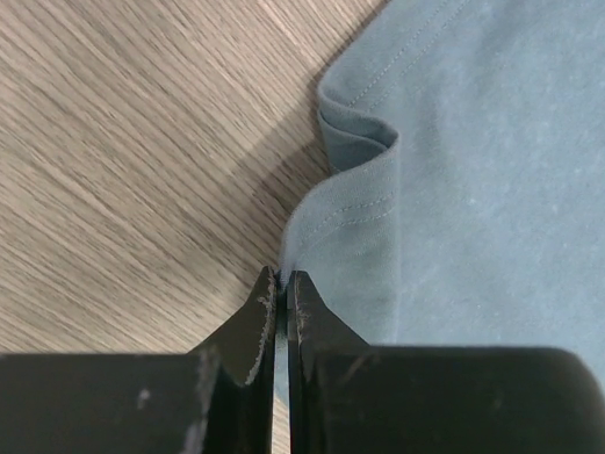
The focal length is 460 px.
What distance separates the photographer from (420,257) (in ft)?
0.62

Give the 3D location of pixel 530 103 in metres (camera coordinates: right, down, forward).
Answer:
(0.093, -0.050, 0.186)

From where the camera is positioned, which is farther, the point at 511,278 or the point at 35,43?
the point at 511,278

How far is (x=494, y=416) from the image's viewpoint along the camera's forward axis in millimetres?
31

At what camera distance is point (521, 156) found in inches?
7.57

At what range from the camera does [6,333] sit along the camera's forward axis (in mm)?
144

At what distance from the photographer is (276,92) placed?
0.500ft

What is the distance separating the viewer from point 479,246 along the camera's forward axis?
7.74 inches

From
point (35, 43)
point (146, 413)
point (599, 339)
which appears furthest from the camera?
point (599, 339)

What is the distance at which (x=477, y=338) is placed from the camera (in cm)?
21.0

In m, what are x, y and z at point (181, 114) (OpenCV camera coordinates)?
(-0.038, -0.036, 0.144)

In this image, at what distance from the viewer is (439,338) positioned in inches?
8.00

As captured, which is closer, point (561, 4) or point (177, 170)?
point (177, 170)

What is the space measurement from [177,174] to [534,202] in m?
0.15

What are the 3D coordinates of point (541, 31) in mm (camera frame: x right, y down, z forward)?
(94, -77, 178)

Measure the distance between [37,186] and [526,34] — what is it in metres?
0.18

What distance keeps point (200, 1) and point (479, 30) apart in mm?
102

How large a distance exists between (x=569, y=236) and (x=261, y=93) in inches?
6.29

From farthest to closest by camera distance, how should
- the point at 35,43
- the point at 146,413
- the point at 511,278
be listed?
1. the point at 511,278
2. the point at 35,43
3. the point at 146,413

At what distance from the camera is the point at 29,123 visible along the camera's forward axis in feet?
0.43

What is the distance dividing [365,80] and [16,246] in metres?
0.13

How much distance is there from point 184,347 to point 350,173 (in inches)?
3.40

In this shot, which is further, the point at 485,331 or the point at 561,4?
the point at 485,331
